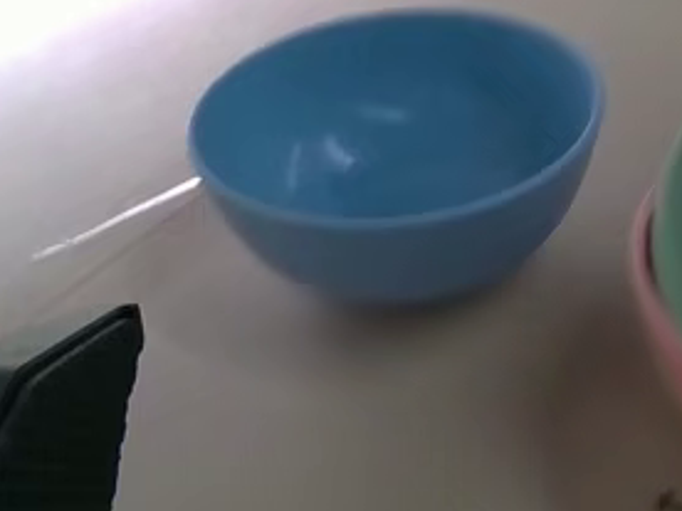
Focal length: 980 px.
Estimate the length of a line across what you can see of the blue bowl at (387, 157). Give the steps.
Actual size ≈ 12.5 cm
Edges: (193, 157), (589, 157)
Apparent size = 589 - 193 = 396 px
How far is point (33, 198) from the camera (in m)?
0.412
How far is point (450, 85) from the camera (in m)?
0.352
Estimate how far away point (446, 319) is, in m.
0.314
